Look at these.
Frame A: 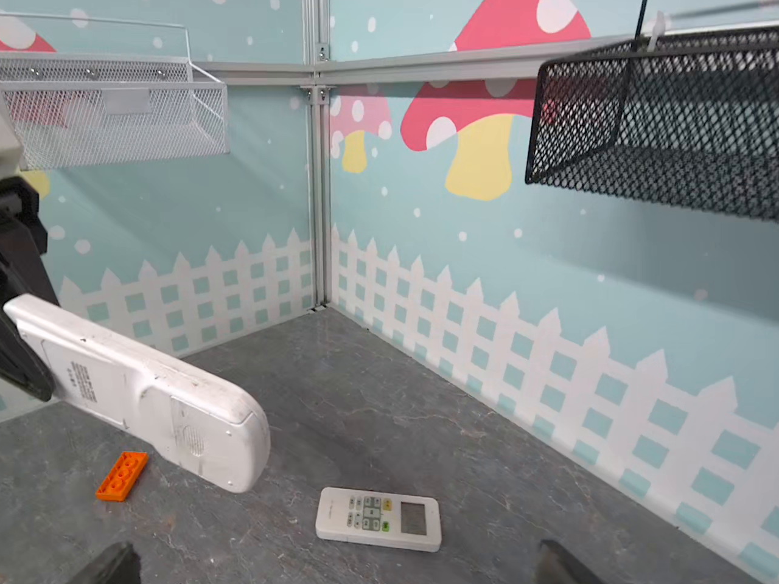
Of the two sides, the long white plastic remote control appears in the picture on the left.
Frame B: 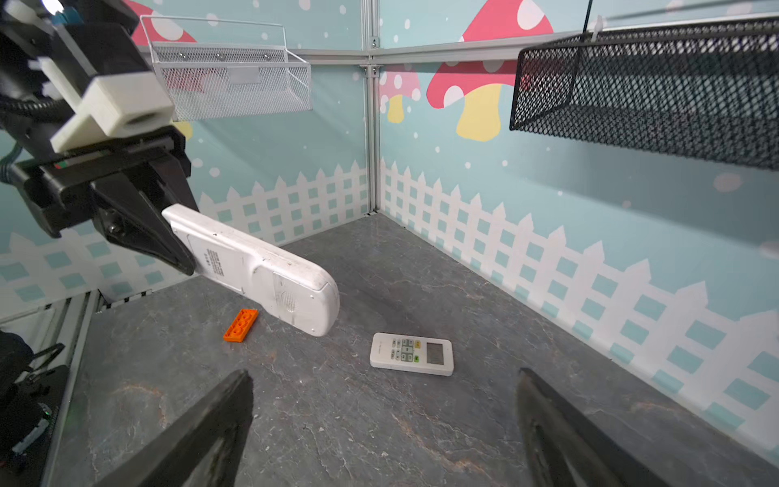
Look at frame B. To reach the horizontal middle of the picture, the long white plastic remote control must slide right.
